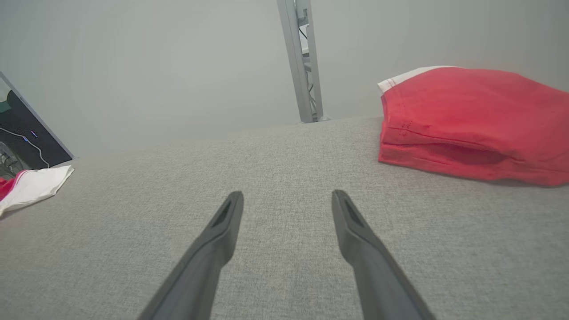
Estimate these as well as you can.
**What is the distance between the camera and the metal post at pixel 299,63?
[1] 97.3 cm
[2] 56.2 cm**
[2] 56.2 cm

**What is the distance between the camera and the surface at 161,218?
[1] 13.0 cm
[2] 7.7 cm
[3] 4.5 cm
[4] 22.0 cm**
[4] 22.0 cm

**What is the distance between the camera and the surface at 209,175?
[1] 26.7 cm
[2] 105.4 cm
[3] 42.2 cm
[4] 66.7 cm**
[1] 26.7 cm

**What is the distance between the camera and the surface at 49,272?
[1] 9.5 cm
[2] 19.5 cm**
[2] 19.5 cm

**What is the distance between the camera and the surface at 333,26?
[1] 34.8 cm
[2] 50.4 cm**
[2] 50.4 cm

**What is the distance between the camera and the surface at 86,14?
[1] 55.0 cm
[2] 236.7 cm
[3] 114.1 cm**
[1] 55.0 cm

